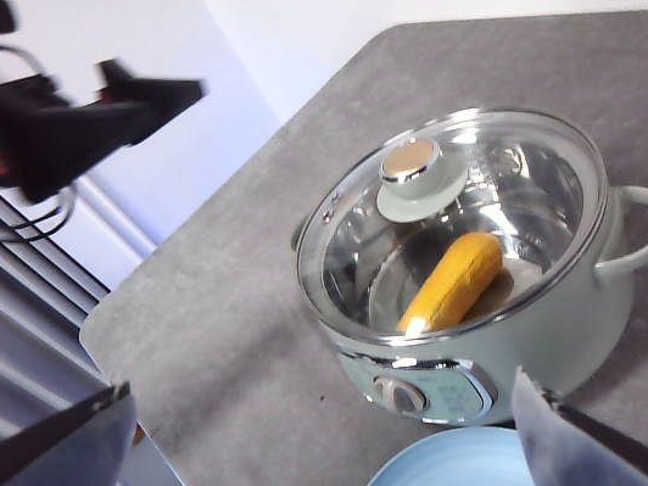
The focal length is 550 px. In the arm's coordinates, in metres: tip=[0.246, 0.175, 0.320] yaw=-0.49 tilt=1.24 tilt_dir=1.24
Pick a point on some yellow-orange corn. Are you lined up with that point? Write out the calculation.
Yellow-orange corn: pixel (453, 284)
Spot straight below the gripper: below the image
Offset right in the image ~ 0.019 m
Offset up in the image ~ 0.241 m
Image right, in the arm's axes = (cos(yaw), sin(yaw)) = (cos(-0.49), sin(-0.49)) = (0.882, -0.471)
Image up, in the arm's axes = (-sin(yaw), cos(yaw)) = (0.471, 0.882)
Move = offset right * image right + offset up * image up = 0.019 * (0.882, -0.471) + 0.241 * (0.471, 0.882) = (0.130, 0.204) m
Target = tip + move = (0.246, 0.175) + (0.130, 0.204) = (0.376, 0.379) m
Distance to move = sqrt(0.130**2 + 0.204**2) = 0.242 m
Lined up (within 0.02 m)? 0.242 >= 0.02, so no
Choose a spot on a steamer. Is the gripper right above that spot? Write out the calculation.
Steamer: pixel (575, 330)
Spot straight below the gripper: below the image
Offset right in the image ~ 0.088 m
Offset up in the image ~ 0.174 m
Image right, in the arm's axes = (cos(yaw), sin(yaw)) = (cos(-0.49), sin(-0.49)) = (0.882, -0.471)
Image up, in the arm's axes = (-sin(yaw), cos(yaw)) = (0.471, 0.882)
Move = offset right * image right + offset up * image up = 0.088 * (0.882, -0.471) + 0.174 * (0.471, 0.882) = (0.160, 0.112) m
Target = tip + move = (0.246, 0.175) + (0.160, 0.112) = (0.406, 0.287) m
Distance to move = sqrt(0.160**2 + 0.112**2) = 0.195 m
Lined up (within 0.02 m)? 0.195 >= 0.02, so no
